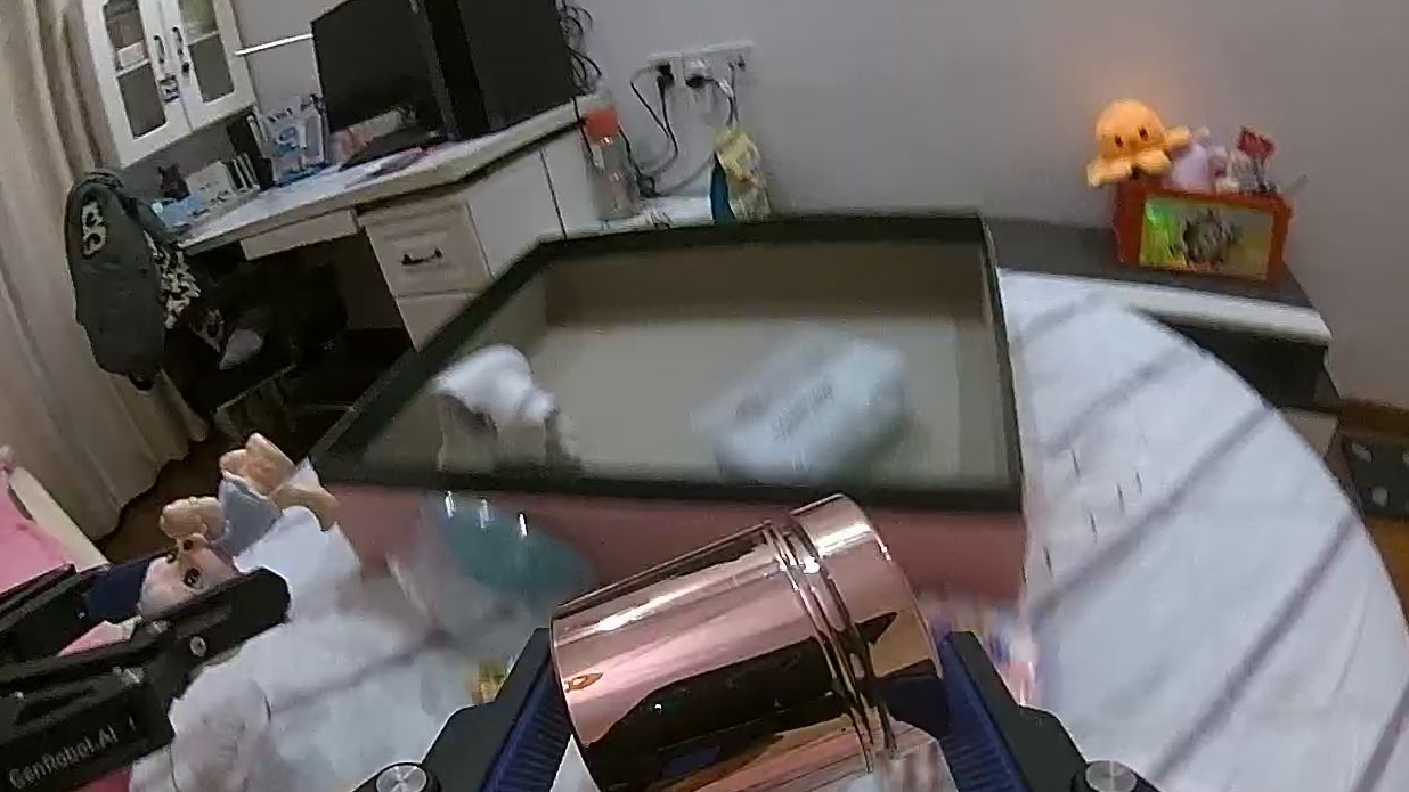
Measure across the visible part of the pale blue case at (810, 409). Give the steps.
Physical span ~ 7.8 cm
Edge pixels: (709, 414), (905, 405)
Span in the image = sqrt((905 - 709)**2 + (414 - 405)**2) = 196 px
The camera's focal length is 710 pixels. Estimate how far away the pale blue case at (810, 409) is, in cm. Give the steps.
Distance = focal length * physical span / span in the image = 710 * 7.8 / 196 = 28.3 cm
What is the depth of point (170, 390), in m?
1.867
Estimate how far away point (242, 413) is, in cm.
170.1
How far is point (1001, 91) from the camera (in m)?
1.162
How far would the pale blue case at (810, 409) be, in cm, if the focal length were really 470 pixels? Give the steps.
Distance = focal length * physical span / span in the image = 470 * 7.8 / 196 = 18.7 cm
